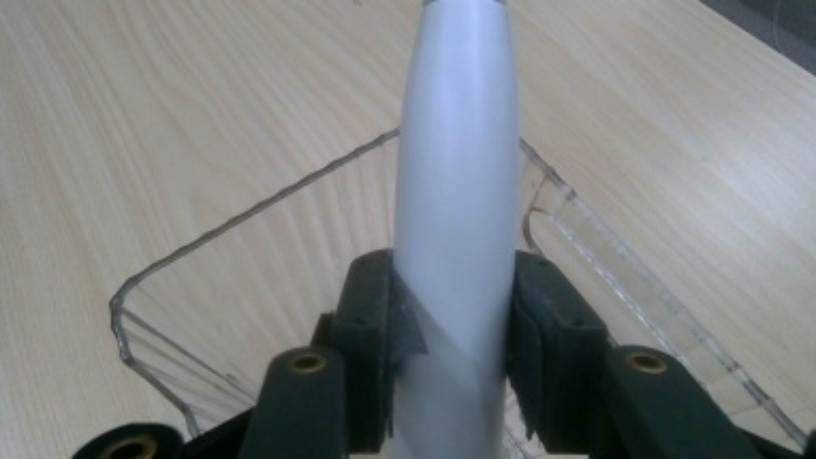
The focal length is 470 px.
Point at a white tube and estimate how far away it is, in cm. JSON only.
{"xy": [458, 178], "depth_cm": 8.2}
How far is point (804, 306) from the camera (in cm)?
21.0
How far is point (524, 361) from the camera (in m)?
0.08
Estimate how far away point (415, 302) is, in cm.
8.7
